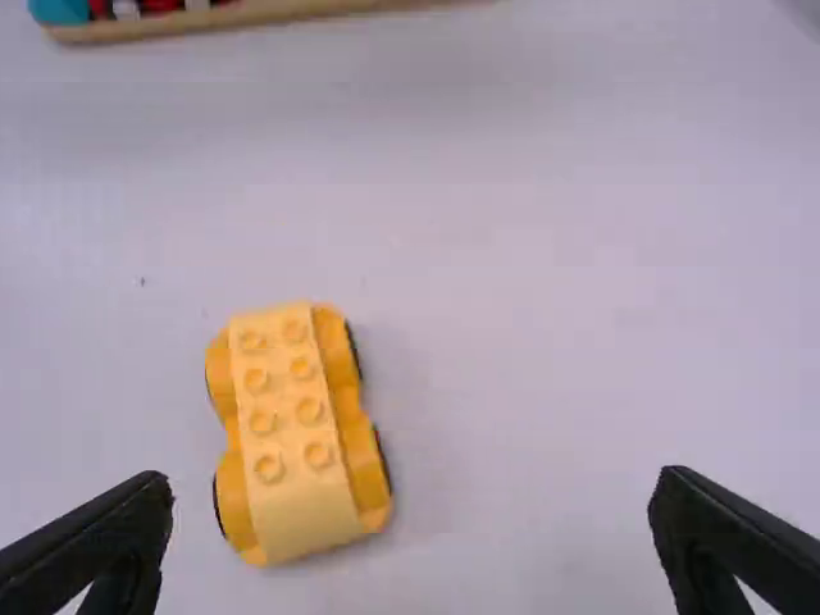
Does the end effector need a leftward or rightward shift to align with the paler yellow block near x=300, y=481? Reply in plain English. To bring the tool in line with the paler yellow block near x=300, y=481, nudge it left.
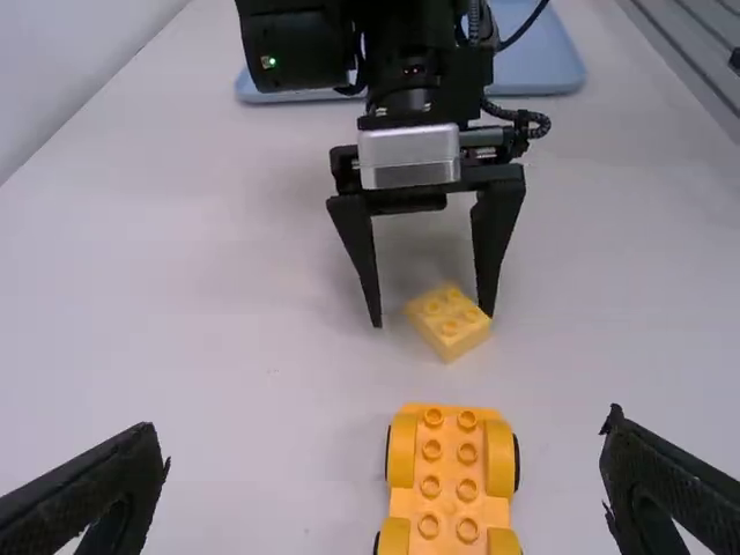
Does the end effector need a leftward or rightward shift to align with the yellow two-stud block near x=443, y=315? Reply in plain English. To bring the tool in line with the yellow two-stud block near x=443, y=315, nudge it right.
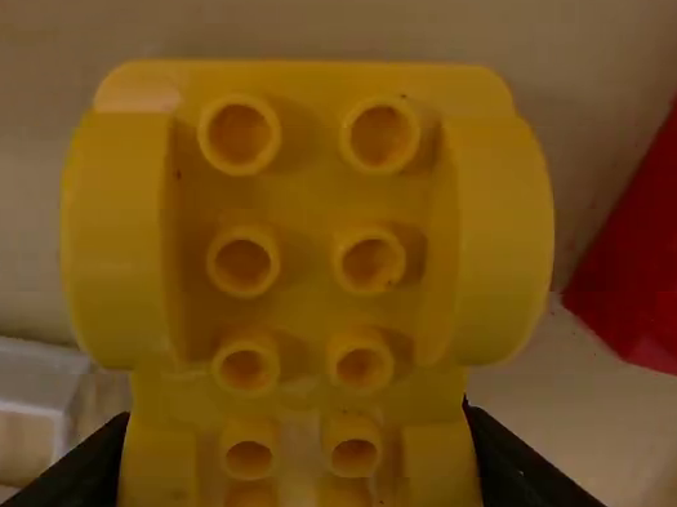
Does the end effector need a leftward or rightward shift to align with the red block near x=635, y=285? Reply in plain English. To bring the tool in line with the red block near x=635, y=285, nudge it right.
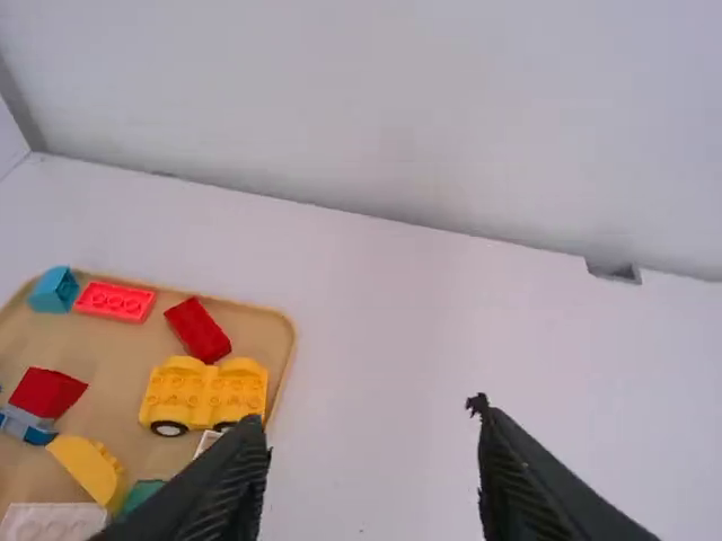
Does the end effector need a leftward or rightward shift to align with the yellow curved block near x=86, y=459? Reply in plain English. To bring the tool in line with the yellow curved block near x=86, y=459, nudge it left.
